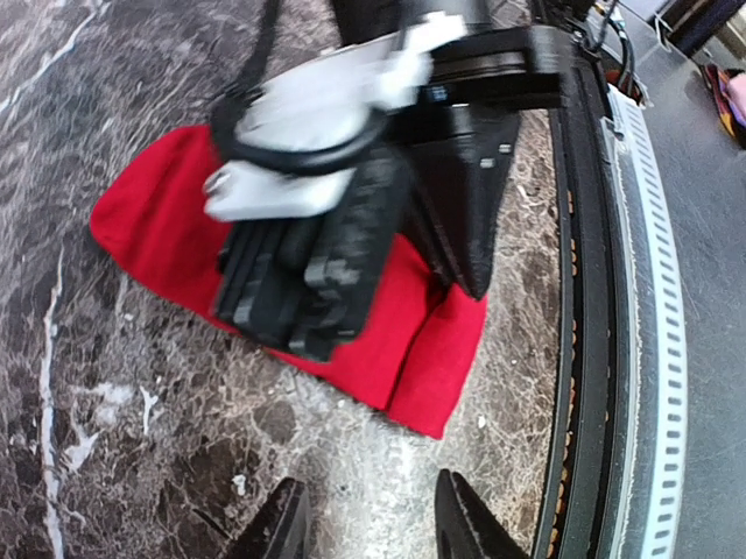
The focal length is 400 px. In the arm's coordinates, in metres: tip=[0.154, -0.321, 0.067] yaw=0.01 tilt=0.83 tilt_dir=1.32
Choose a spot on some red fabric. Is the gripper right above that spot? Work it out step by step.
Red fabric: at (408, 366)
Going straight down, the gripper lands at: (330, 469)
Gap right in the image ≈ 0.030 m
Gap up in the image ≈ 0.041 m
Image right, in the arm's axes = (cos(yaw), sin(yaw)) = (cos(0.01), sin(0.01)) = (1.000, 0.010)
Image up, in the arm's axes = (-sin(yaw), cos(yaw)) = (-0.010, 1.000)
Move = gap right × image right + gap up × image up = 0.030 × (1.000, 0.010) + 0.041 × (-0.010, 1.000) = (0.030, 0.041) m
New position = tip + move = (0.154, -0.321) + (0.030, 0.041) = (0.184, -0.280) m
Distance to move = √(0.030² + 0.041²) = 0.051 m
Lined up (within 0.02 m)? 0.051 ≥ 0.02, so no
